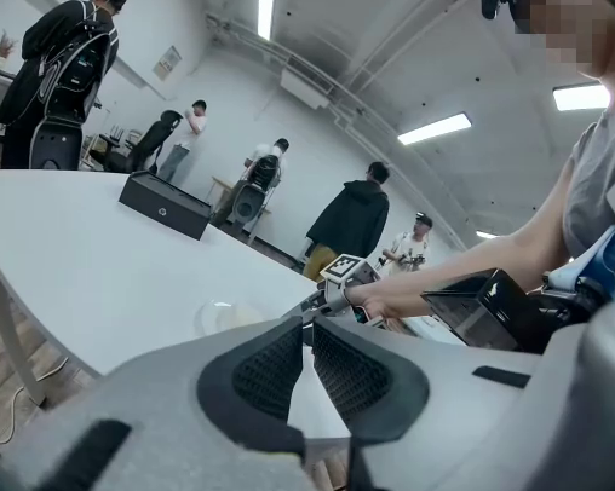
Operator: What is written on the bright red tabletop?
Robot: The tabletop is white rather than red, and no writing is visible on it.
Operator: Is the distance from the camera to pixel column 253, row 142 smaller than the distance from the camera to pixel column 297, row 273? (yes/no)
Robot: no
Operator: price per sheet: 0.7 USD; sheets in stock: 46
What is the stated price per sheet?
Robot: 0.7 USD
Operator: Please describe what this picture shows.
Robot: The picture shows a wide-angle view past a gripper's dark jaws towards a white table with a dark box on it, in a white room where several people are standing or seated.
Operator: Quick one: depth of the point at column 226, row 313? A rough figure will do.
Robot: 0.3 metres
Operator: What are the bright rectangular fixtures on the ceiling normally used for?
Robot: They are normally used to light the room.
Operator: Pixel column 314, row 175 vs pixel column 328, row 102: is the first one farther from the camera? (yes/no)
Robot: yes
